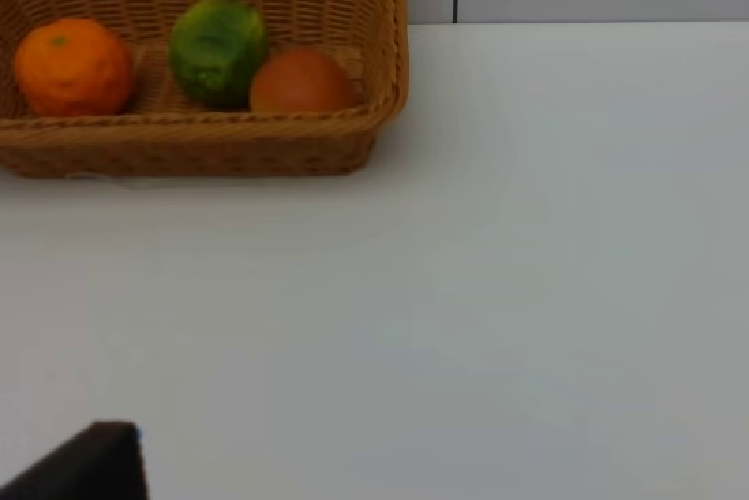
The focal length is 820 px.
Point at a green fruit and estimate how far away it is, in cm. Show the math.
Pixel: (220, 48)
Edge pixels: (169, 54), (268, 54)
Size in pixels = 268 - 169 = 99 px
True size ≈ 6.4 cm
Depth = focal length * true size / size in pixels = 820 * 6.4 / 99 = 53.0 cm
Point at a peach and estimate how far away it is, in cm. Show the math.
Pixel: (302, 81)
Edge pixels: (254, 79), (349, 79)
Size in pixels = 349 - 254 = 95 px
True size ≈ 6.3 cm
Depth = focal length * true size / size in pixels = 820 * 6.3 / 95 = 54.4 cm
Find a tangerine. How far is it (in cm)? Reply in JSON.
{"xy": [72, 64], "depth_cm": 53.3}
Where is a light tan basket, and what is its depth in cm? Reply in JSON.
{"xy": [206, 148], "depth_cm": 51.7}
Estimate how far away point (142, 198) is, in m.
0.544
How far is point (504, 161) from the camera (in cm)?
57.0
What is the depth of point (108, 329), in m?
0.469
